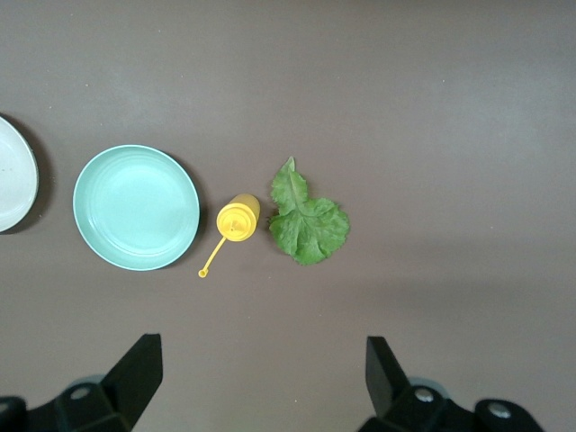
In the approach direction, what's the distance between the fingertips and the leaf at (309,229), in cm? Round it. about 39 centimetres
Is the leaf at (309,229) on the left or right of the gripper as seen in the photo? right
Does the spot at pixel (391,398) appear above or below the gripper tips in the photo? below
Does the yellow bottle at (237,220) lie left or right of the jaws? left
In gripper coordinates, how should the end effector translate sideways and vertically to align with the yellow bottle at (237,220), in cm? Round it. left 5 centimetres, then up 3 centimetres
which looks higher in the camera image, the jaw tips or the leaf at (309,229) the leaf at (309,229)
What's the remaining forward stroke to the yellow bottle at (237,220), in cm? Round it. about 25 centimetres
